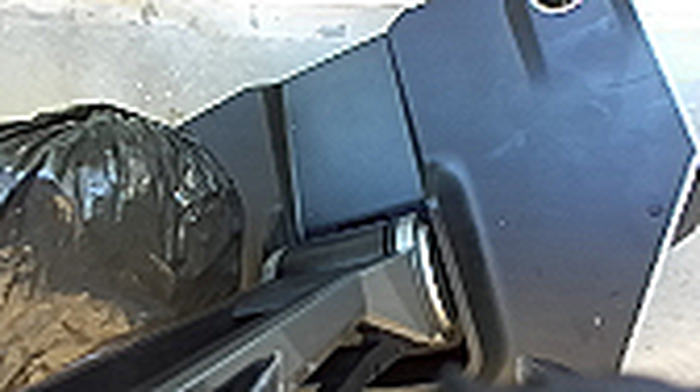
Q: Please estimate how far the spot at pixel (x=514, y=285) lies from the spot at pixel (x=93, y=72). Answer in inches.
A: 50.5 in
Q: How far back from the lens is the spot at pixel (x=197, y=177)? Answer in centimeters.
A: 30.6 cm
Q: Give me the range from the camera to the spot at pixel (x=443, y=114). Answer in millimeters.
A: 409 mm
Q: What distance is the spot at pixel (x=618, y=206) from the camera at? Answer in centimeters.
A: 34.2 cm
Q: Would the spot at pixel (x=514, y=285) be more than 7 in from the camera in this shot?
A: Yes
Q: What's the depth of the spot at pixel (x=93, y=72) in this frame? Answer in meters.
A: 1.127 m
